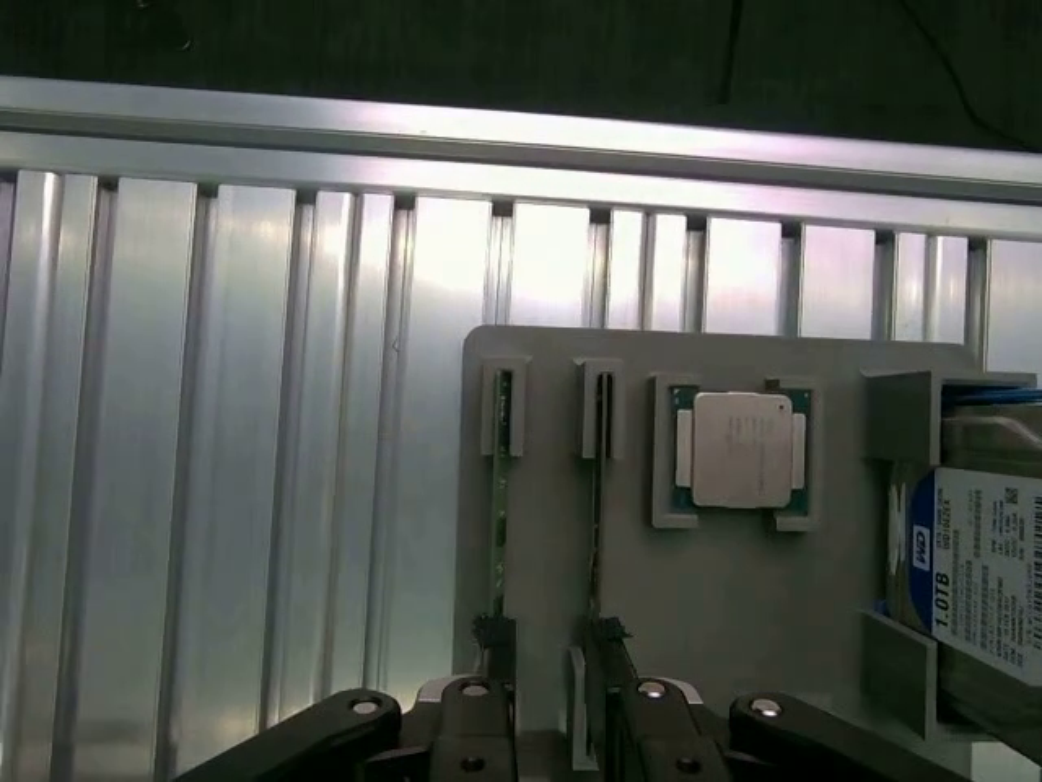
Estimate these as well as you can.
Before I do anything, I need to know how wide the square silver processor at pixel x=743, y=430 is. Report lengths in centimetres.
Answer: Around 3.8 cm
